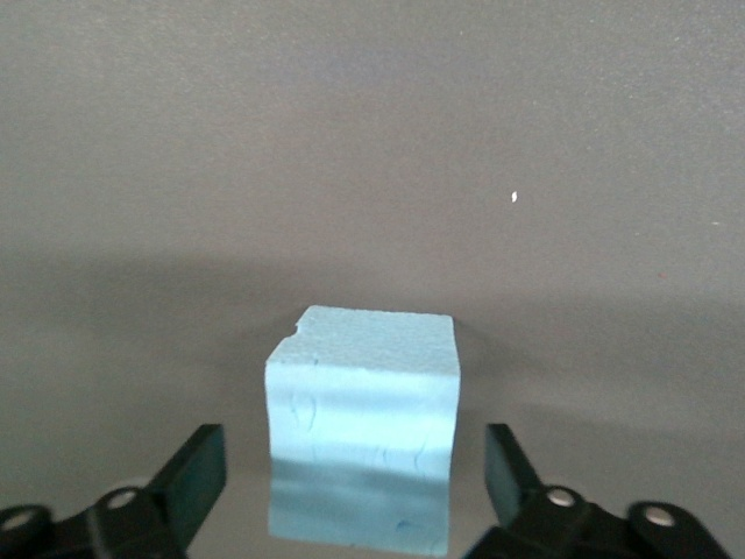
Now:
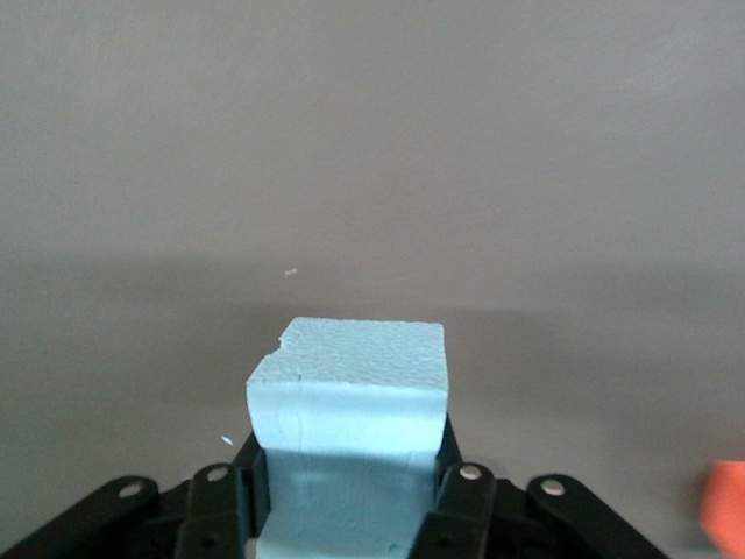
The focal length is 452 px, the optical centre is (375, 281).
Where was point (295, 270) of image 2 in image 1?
[529, 191]
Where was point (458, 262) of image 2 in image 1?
out of view
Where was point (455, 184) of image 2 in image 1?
out of view
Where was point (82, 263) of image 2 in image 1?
[138, 159]
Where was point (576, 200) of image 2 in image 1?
out of view
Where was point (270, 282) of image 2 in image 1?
[479, 211]
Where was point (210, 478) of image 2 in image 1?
on the gripper
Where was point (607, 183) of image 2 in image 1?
out of view
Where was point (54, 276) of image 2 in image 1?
[86, 181]
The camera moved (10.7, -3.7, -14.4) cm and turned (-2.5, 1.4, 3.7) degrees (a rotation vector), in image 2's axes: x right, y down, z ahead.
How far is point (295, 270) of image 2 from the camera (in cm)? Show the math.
Match in image 1: (529, 191)
Lens distortion: small
With the camera's turn undone = (529, 191) rotated by (2.5, -1.4, -3.7) degrees = (512, 162)
Parallax in x = 512 - 295 = 217 px
Pixels from centre = 512 - 375 = 137 px
Depth = (focal length * move right - pixels from centre * move ahead) / parallax = (452 * 10.7 - 137 * (-14.4)) / 217 = (4836.4 - (-1972.8)) / 217 = 6809.2 / 217 = 31.4 cm
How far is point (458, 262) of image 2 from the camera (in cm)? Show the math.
Match in image 1: out of view, so can't triangulate
Depth ≈ 30.6 cm
